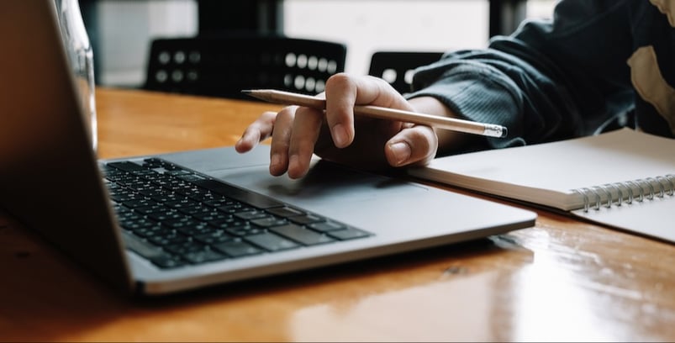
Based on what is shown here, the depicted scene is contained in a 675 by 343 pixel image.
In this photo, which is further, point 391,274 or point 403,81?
point 403,81

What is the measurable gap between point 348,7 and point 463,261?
2703mm

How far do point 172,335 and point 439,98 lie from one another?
55 cm

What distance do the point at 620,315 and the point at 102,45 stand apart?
343 cm

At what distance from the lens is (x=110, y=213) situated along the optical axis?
37cm

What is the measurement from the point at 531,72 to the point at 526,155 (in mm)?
301

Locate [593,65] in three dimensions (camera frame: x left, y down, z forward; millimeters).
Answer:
(-344, -142, 1079)

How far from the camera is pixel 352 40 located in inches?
124

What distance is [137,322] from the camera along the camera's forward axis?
0.40 meters

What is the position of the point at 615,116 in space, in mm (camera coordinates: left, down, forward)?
(-393, -78, 1135)

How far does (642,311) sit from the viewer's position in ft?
1.36

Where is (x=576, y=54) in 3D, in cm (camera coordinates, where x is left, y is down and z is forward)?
(-32, -16, 108)

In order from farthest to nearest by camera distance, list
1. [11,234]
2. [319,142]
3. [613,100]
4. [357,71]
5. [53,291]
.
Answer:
[357,71] > [613,100] > [319,142] > [11,234] > [53,291]

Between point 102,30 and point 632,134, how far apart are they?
308cm

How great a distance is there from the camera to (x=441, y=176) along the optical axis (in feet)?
2.30

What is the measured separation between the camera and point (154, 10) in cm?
362

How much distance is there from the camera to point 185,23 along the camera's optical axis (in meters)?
3.61

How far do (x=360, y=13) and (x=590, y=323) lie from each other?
275 centimetres

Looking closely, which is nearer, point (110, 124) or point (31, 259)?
point (31, 259)

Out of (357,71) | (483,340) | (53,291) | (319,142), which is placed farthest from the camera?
(357,71)

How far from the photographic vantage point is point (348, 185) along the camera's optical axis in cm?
63

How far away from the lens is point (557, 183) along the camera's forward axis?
0.63 meters

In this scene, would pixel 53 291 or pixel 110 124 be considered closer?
pixel 53 291
